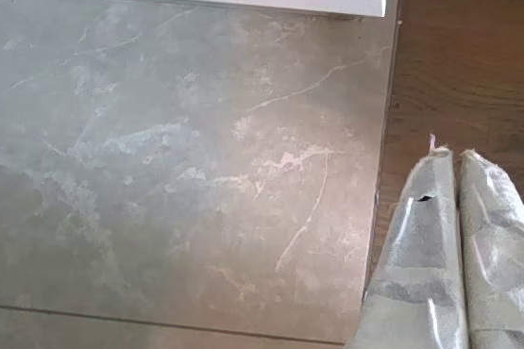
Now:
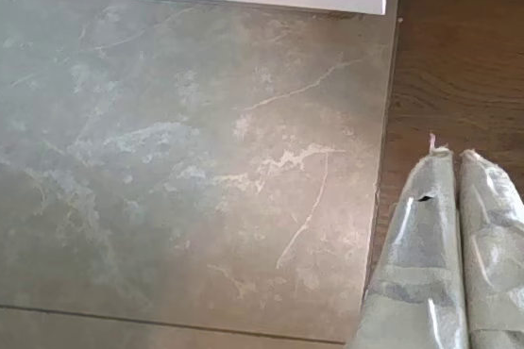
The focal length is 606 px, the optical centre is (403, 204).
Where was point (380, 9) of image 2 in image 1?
[380, 12]
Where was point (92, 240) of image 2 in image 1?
[92, 242]
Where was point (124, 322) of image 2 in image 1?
[124, 322]
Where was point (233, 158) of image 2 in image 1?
[233, 160]
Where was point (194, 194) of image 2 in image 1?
[194, 196]
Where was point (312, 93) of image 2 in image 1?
[311, 95]
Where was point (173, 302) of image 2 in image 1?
[173, 303]
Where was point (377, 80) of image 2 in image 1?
[376, 82]
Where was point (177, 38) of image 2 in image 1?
[178, 40]
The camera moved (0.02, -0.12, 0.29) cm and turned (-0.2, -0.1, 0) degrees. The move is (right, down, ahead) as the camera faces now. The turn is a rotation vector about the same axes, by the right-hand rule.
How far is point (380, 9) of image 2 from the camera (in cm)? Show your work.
Same point in image 1: (380, 12)
Lens distortion: small
Without the rotation = (380, 12) rotated by (0.2, 0.1, 0) degrees = (381, 10)
Disparity in x = 381 - 380 = 1 px, too small to triangulate
Depth by eye ~ 67.6 cm
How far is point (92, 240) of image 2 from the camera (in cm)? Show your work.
Same point in image 1: (92, 242)
Lens distortion: small
Without the rotation = (92, 242) rotated by (0.2, 0.1, 0) degrees = (93, 240)
Disparity in x = 93 - 92 = 1 px, too small to triangulate
Depth by eye ~ 69.0 cm
